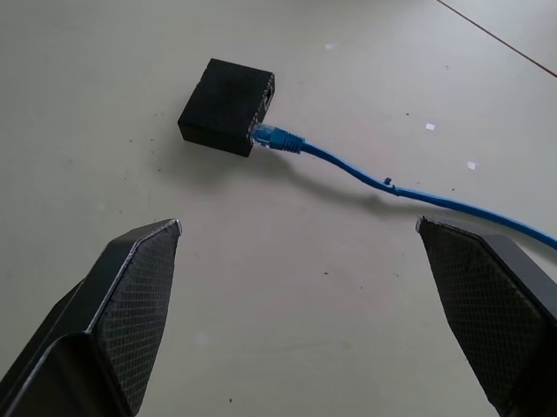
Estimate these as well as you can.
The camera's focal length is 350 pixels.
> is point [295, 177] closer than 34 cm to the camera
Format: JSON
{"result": true}
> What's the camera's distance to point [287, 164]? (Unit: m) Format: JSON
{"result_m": 0.22}
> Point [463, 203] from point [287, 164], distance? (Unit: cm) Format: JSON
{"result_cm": 11}
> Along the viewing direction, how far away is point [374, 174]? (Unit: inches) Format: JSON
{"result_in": 9}
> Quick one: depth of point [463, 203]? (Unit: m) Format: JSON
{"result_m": 0.21}
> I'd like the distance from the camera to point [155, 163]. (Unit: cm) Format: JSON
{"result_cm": 22}
